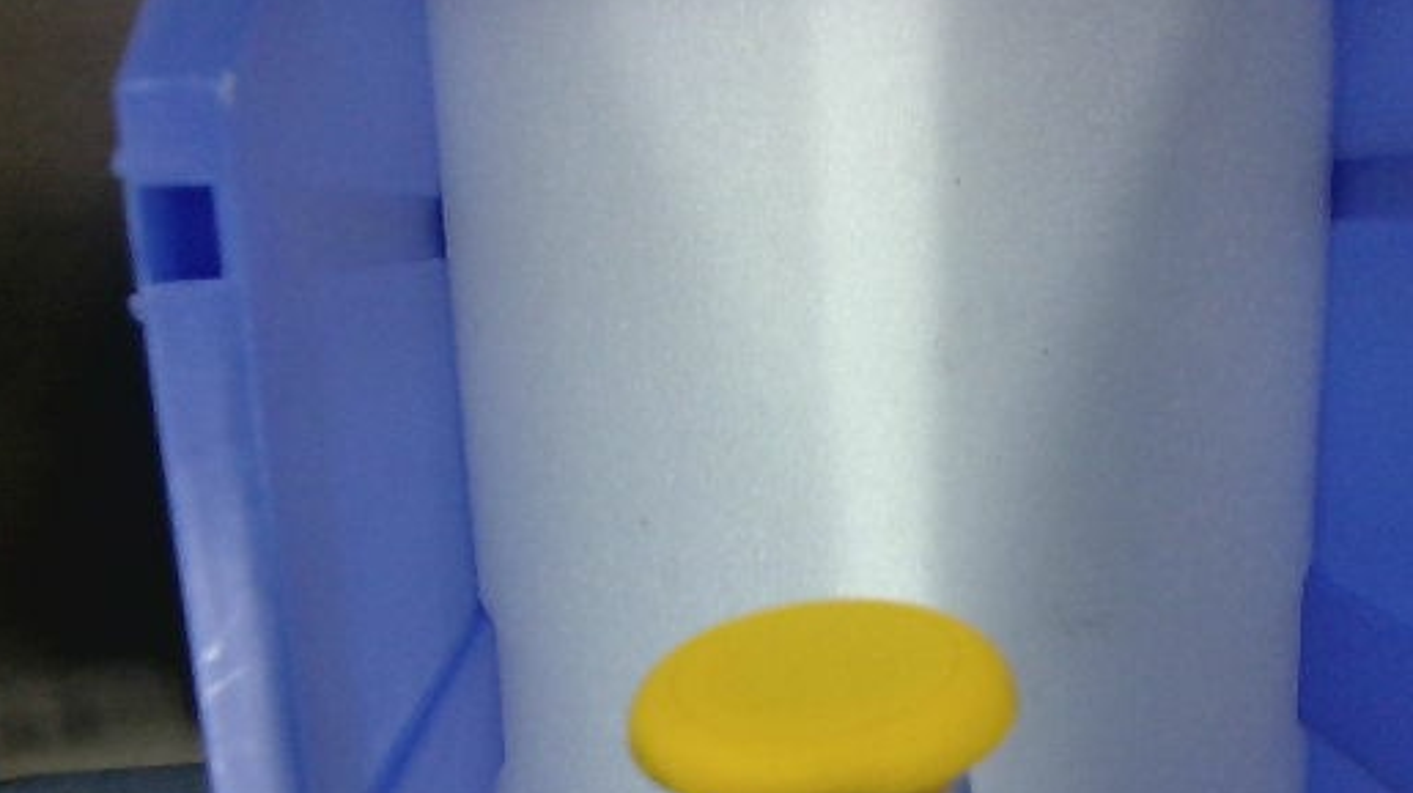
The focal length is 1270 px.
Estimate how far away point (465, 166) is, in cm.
24.3
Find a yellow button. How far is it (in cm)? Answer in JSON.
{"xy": [832, 712], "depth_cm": 13.0}
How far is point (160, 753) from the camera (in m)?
0.294
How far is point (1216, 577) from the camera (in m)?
0.267
